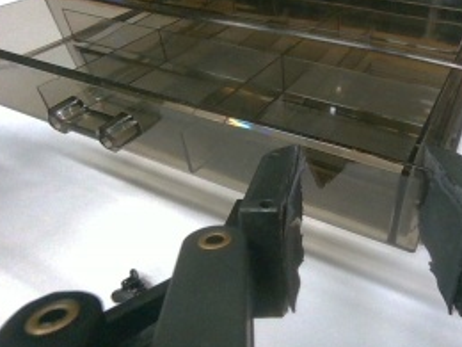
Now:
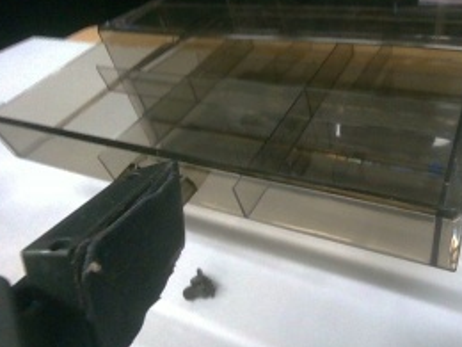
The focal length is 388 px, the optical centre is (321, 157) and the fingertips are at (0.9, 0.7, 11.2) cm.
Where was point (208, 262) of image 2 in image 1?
[147, 260]
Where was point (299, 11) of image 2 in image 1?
out of view
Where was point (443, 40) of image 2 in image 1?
[426, 49]
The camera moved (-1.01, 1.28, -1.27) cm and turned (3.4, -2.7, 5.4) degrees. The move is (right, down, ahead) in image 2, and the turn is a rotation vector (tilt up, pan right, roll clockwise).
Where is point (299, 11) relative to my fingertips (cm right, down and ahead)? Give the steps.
Match in image 1: out of view, so can't triangulate
Depth by eye ≈ 30.9 cm
Right of the camera = (x − centre x) × depth ÷ focal length = (299 − 321) × 30.9 ÷ 388 = -1.8 cm
Down from the camera = (y − centre y) × depth ÷ focal length = (11 − 157) × 30.9 ÷ 388 = -11.6 cm
From the fingertips = (right, down, depth) − fingertips = (-1.8, -11.6, 30.9) − (0.9, 0.7, 11.2) = (-2.7, -12.3, 19.7) cm
Between the fingers? no
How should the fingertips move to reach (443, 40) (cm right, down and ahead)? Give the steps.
Match in image 1: (426, 49)
Lens distortion: small
Without the rotation = (426, 49) rotated by (-3.4, 2.7, -5.4) degrees = (434, 62)
Shift in y = 62 − 40 = 22 px
Pixels from centre = 62 − 157 = -95 px
Depth = (focal length × move down − pixels from centre × move ahead) ÷ shift = (388 × 1.28 − (-95) × (-1.27)) ÷ 22 = (496.64 − 120.65) ÷ 22 = 375.99 ÷ 22 = 17.1 cm
Right of the camera = (x − centre x) × depth ÷ focal length = (443 − 321) × 17.1 ÷ 388 = 5.4 cm
Down from the camera = (y − centre y) × depth ÷ focal length = (40 − 157) × 17.1 ÷ 388 = -5.2 cm
From the fingertips = (right, down, depth) − fingertips = (5.4, -5.2, 17.1) − (0.9, 0.7, 11.2) = (4.5, -5.9, 5.9) cm
Between the fingers? no
